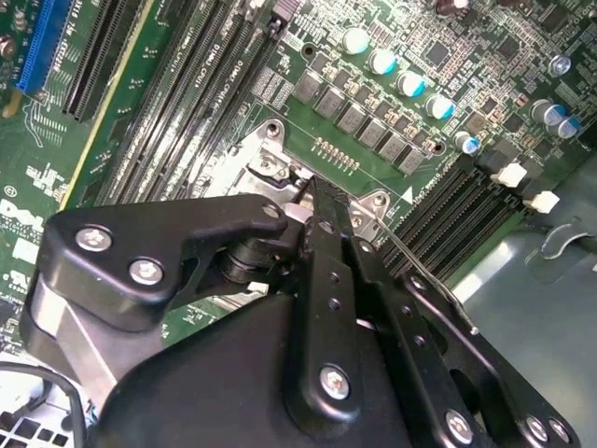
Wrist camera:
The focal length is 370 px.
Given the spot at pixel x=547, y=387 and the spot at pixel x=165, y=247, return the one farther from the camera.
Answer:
The spot at pixel x=547, y=387.
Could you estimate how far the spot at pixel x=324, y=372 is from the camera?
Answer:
About 65 mm.
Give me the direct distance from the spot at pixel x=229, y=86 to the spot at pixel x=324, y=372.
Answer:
roughly 116 mm
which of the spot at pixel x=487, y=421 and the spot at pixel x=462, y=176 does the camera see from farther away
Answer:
Probably the spot at pixel x=462, y=176.
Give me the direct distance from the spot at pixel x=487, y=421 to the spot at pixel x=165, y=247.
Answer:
Best guess: 88 mm.
